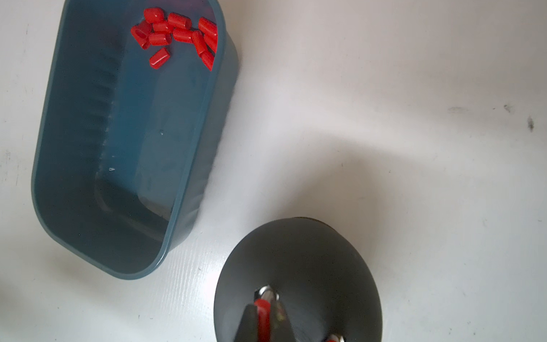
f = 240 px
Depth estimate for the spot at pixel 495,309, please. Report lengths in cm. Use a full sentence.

The depth of the spot at pixel 495,309 is 21.1 cm.

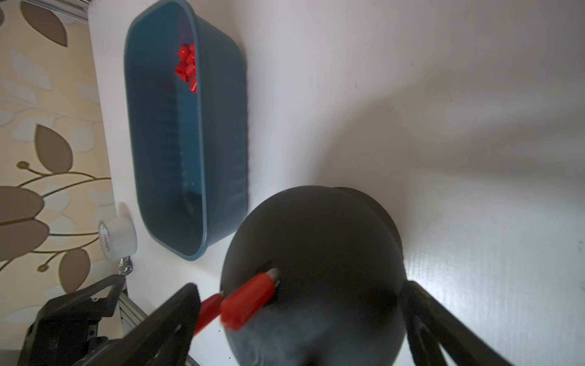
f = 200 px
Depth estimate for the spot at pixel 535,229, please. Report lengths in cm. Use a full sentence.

The depth of the spot at pixel 535,229 is 12.4 cm.

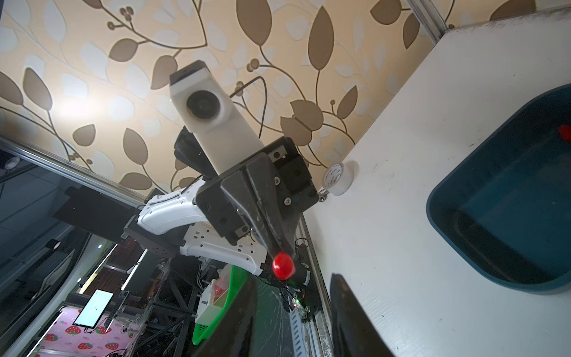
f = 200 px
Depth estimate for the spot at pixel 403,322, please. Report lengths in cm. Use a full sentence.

The depth of the spot at pixel 403,322 is 34.0 cm.

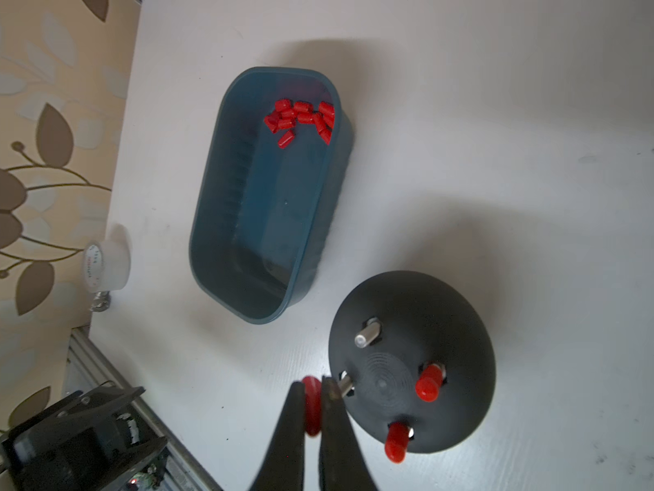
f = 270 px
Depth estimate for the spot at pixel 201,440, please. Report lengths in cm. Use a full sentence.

The depth of the spot at pixel 201,440 is 42.1 cm.

